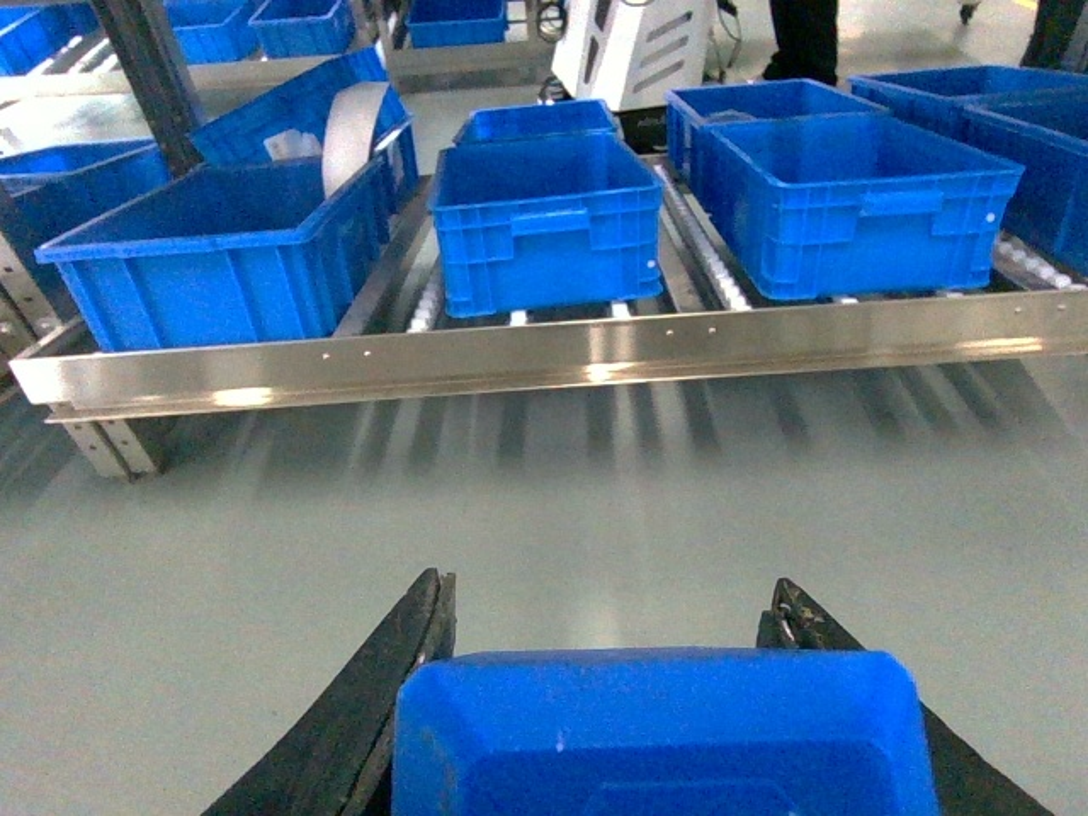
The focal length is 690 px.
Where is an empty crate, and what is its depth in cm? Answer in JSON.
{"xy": [549, 226], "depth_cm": 93.0}
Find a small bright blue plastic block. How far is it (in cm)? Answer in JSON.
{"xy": [665, 733], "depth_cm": 5.9}
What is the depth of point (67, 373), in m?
0.971
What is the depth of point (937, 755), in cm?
6.5
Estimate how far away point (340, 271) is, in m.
1.019
